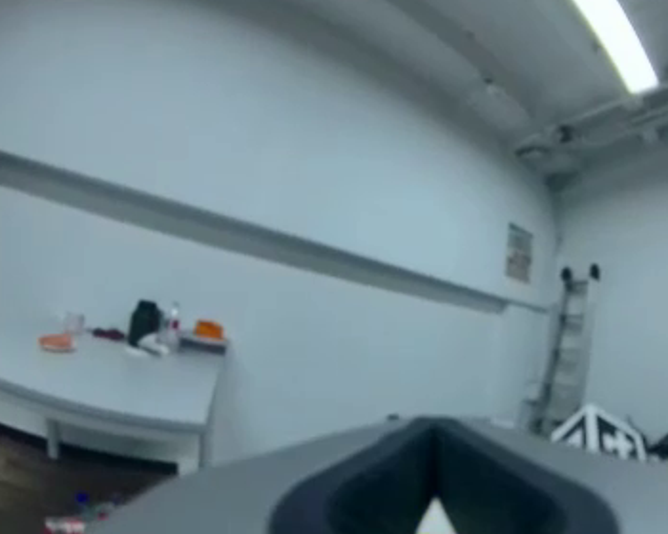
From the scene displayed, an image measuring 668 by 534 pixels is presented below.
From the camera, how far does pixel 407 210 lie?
197.4 centimetres

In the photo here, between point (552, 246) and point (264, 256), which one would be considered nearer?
point (264, 256)

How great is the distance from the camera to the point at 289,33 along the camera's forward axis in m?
1.78

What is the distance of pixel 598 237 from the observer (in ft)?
6.88

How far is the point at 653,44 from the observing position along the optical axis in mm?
962

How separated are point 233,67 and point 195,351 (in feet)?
5.39

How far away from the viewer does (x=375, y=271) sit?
77.41 inches

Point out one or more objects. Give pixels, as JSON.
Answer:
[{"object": "table", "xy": [65, 370]}]

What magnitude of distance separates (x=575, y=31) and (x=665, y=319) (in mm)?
2463

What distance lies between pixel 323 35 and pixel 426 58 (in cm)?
79.5

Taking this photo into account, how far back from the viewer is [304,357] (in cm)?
176.9

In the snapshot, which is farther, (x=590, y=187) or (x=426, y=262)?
(x=590, y=187)

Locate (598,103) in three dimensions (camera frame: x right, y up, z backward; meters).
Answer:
(2.210, 1.550, -1.650)

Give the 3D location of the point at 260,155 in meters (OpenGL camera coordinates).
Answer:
(-0.445, 0.639, -1.693)

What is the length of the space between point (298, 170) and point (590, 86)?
8.105 feet

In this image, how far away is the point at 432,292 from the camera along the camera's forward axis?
209.7 cm

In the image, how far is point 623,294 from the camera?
175.2 centimetres

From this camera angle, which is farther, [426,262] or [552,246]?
[552,246]
